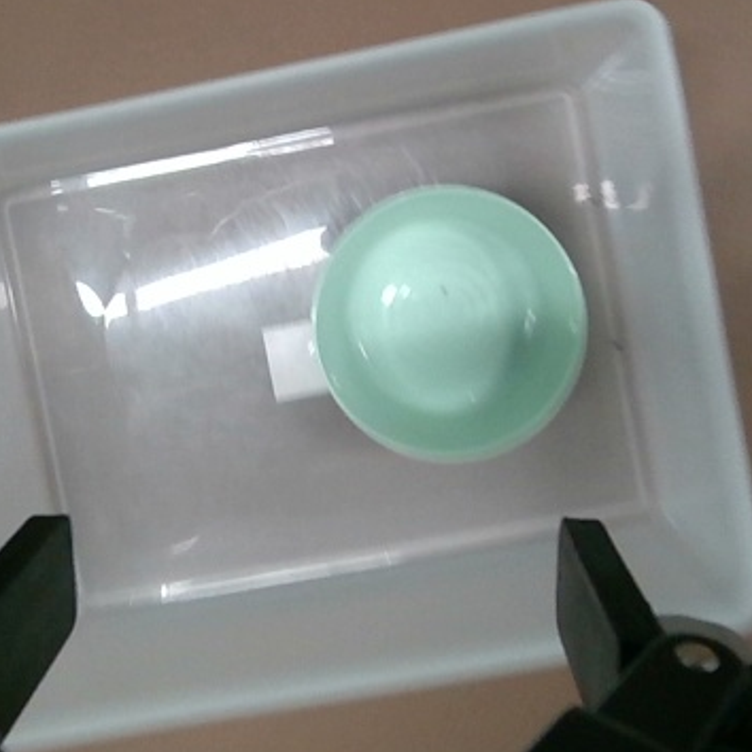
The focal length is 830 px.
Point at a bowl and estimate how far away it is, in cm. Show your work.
Location: (449, 300)
Edges: (313, 322), (587, 322)
Size in pixels = 587 - 313 = 274 px
True size ~ 12.3 cm
Distance from the camera = focal length * true size / size in pixels = 830 * 12.3 / 274 = 37.3 cm
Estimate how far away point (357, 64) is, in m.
0.31
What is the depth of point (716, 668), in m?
0.10
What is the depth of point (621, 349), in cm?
40.1
